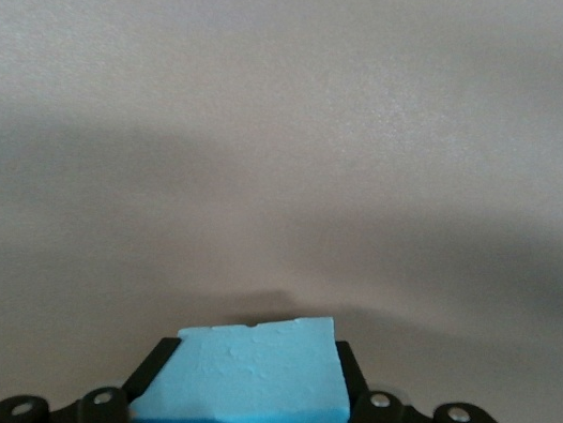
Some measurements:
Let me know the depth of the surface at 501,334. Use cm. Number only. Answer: 20.5
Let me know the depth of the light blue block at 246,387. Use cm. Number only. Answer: 11.2
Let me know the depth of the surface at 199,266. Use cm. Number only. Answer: 18.7
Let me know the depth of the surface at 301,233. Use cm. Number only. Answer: 18.8
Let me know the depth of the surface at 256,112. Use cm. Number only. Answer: 17.7
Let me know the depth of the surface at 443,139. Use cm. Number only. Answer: 18.6
